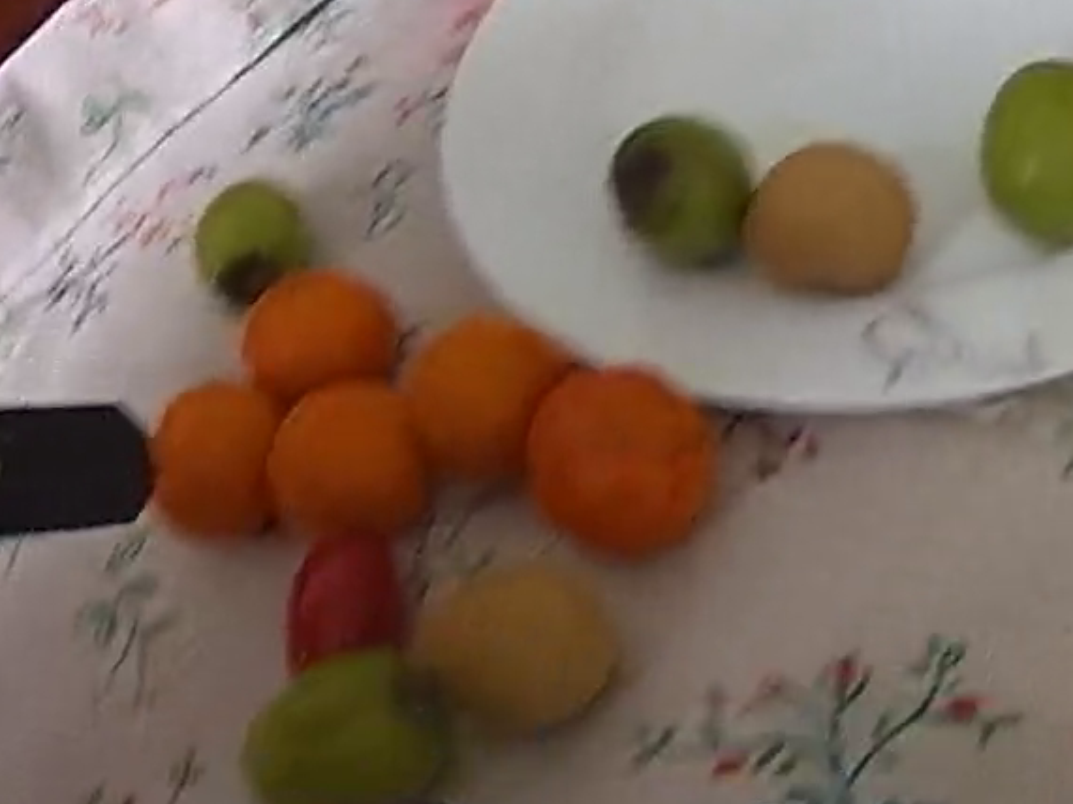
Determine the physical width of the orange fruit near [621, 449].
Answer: 3.1cm.
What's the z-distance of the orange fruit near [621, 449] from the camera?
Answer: 22.8cm.
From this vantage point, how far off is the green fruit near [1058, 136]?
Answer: 22.6cm.
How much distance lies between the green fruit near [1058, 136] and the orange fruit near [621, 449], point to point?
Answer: 9.3cm.
